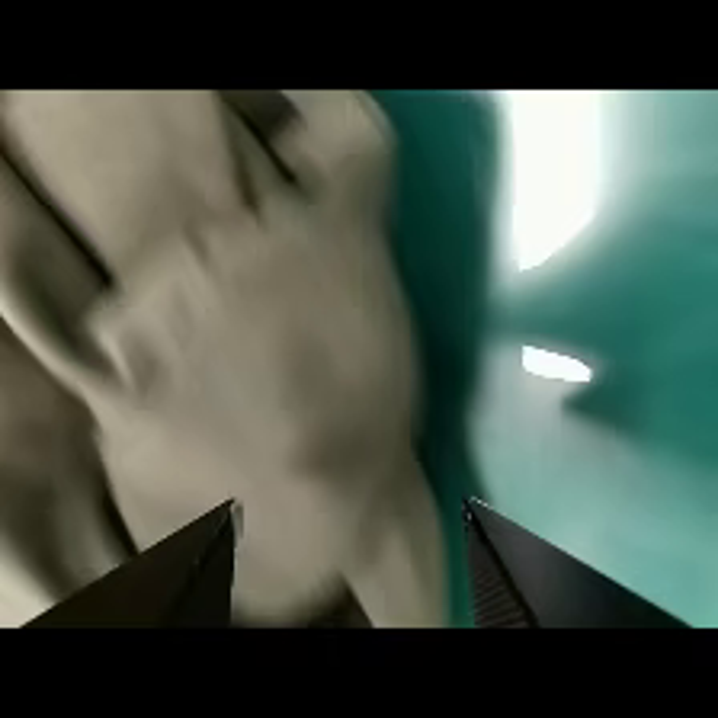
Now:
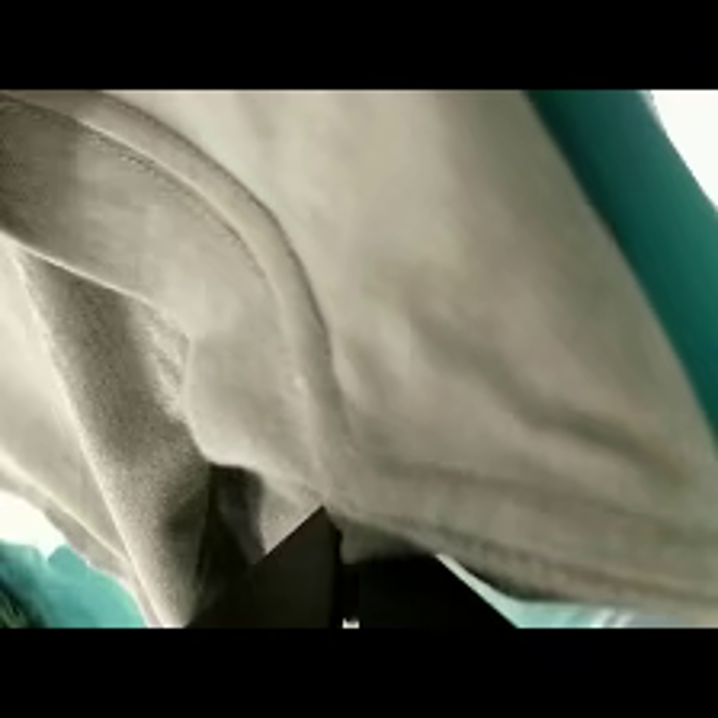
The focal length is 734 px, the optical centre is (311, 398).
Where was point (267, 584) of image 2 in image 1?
on the gripper
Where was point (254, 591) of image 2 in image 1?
on the gripper
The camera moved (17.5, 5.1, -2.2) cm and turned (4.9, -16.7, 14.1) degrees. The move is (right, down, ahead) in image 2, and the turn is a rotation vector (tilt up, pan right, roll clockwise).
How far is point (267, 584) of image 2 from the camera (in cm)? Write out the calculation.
Same point in image 1: it moves with the camera, so can't triangulate
Depth ≈ 12.0 cm
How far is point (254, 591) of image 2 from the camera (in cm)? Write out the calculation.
Same point in image 1: it moves with the camera, so can't triangulate
Depth ≈ 11.8 cm
